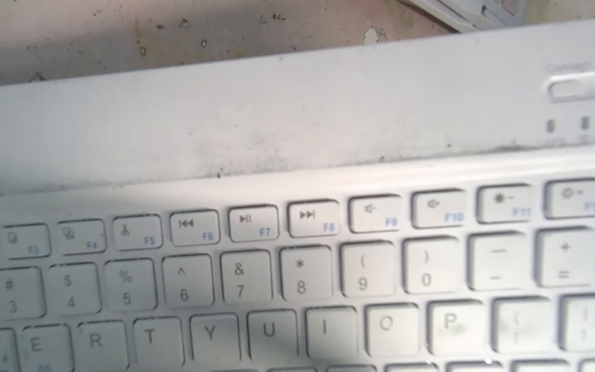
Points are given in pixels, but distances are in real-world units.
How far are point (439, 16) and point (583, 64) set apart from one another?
116mm

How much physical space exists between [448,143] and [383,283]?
40 millimetres

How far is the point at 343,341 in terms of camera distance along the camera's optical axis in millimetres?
93

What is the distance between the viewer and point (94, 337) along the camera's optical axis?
3.17 inches

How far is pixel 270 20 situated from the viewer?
0.16 metres

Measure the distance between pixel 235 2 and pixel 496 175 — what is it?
122 millimetres

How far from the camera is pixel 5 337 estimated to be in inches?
2.98

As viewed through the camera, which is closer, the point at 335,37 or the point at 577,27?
the point at 577,27

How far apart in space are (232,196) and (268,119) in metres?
0.02

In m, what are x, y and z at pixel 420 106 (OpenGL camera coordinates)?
(0.032, 0.020, -0.098)

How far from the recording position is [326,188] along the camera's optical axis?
0.09 meters

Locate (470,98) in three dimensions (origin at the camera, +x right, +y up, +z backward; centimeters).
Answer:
(4.5, 2.1, -10.0)

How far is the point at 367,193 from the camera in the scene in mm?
94

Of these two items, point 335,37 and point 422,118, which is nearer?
point 422,118

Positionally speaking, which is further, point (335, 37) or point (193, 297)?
point (335, 37)

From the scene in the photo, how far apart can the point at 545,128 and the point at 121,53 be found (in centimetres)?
14.1

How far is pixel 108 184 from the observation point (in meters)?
0.08

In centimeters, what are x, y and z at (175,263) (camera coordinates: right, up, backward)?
(-3.5, -2.1, -8.5)

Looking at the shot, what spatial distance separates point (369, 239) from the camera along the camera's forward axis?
9.4 cm

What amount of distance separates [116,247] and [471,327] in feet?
0.34

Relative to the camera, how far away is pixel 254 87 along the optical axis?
0.09 m
